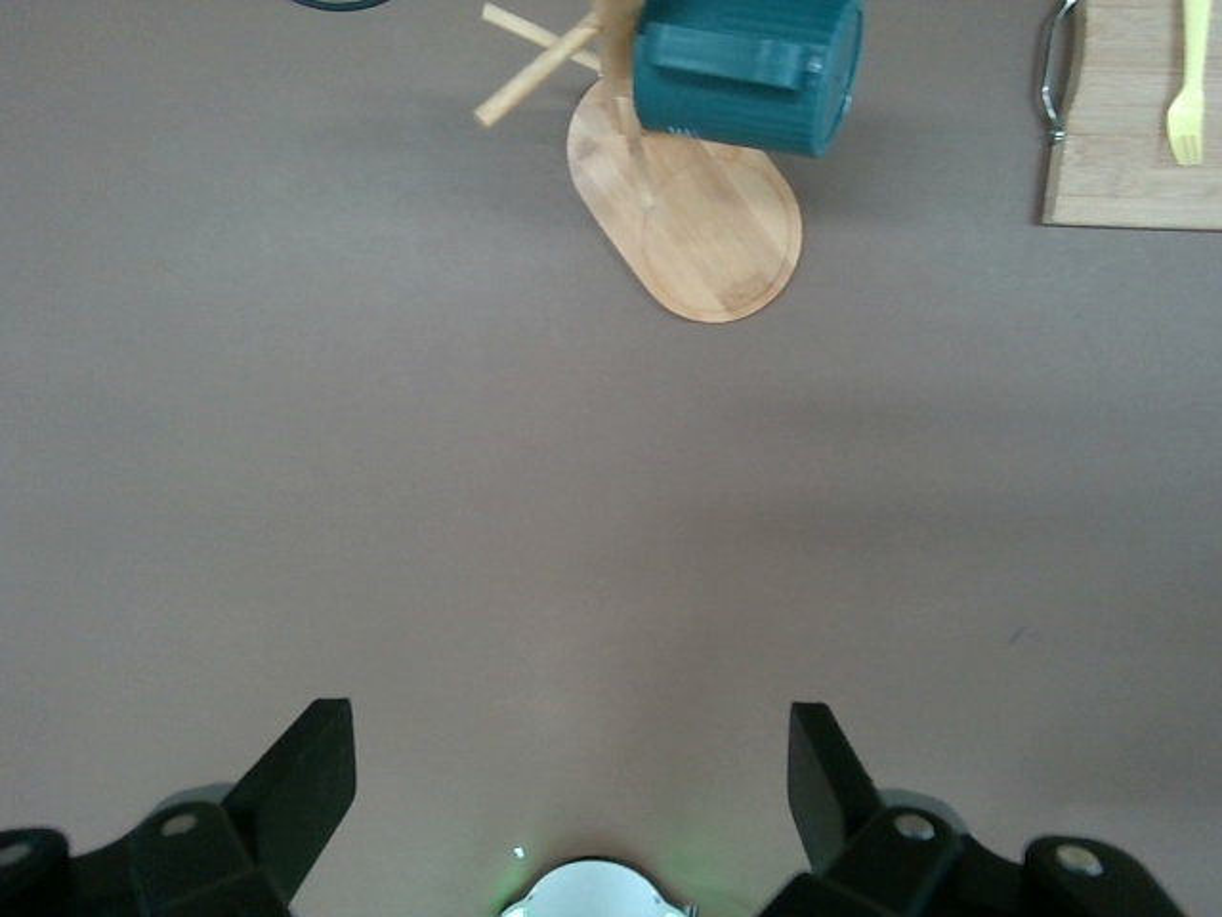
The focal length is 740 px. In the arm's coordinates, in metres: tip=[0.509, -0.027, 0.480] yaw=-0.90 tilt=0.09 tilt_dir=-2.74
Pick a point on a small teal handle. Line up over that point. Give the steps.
Small teal handle: pixel (766, 62)
Going straight down, the gripper lands at: (618, 442)
Error right in the picture ≈ 0.077 m
Error up in the picture ≈ 0.211 m
Picture right, in the arm's axes = (cos(yaw), sin(yaw)) = (cos(-0.90), sin(-0.90)) = (0.622, -0.783)
Picture up, in the arm's axes = (-sin(yaw), cos(yaw)) = (0.783, 0.622)
Move = error right · picture right + error up · picture up = 0.077 · (0.622, -0.783) + 0.211 · (0.783, 0.622) = (0.213, 0.071) m
Goal = tip + move = (0.509, -0.027) + (0.213, 0.071) = (0.722, 0.044) m
Length of the move = √(0.213² + 0.071²) = 0.225 m
Lined up already (within 0.02 m)? 0.225 ≥ 0.02, so no
